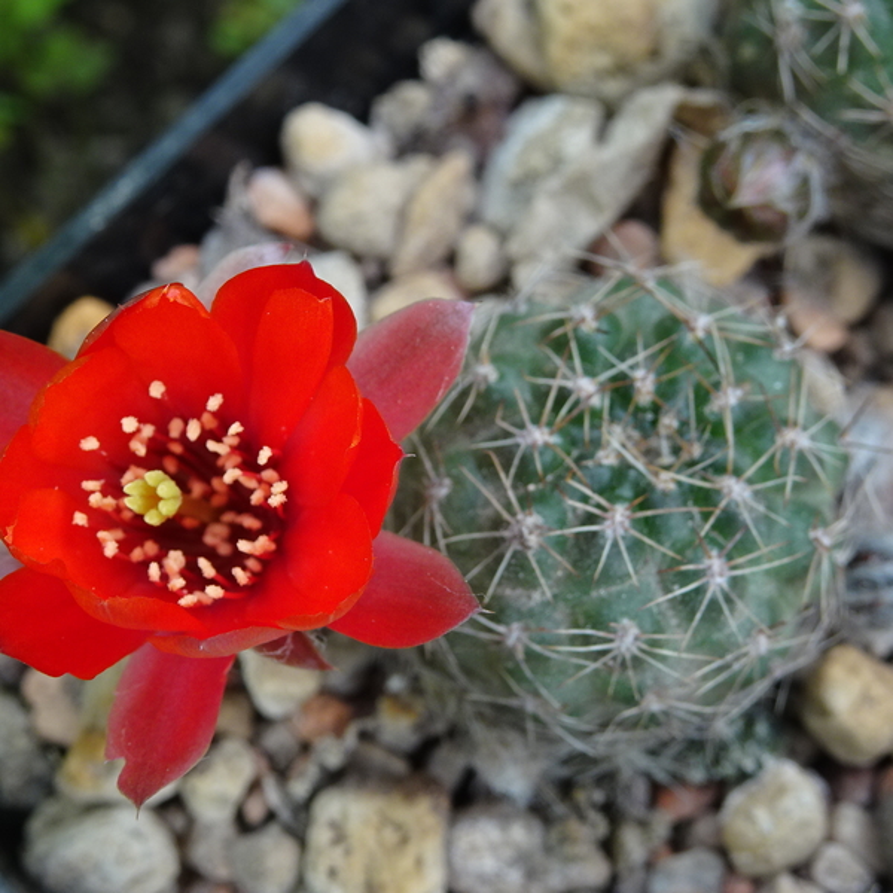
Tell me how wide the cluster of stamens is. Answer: 17 mm
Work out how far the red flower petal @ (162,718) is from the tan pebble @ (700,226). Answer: 82 mm
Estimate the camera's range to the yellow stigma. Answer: 116 mm
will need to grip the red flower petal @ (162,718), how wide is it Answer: 7 mm
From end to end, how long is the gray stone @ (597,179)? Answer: 25 mm
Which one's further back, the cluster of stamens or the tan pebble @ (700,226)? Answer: the tan pebble
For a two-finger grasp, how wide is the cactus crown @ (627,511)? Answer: 36 mm
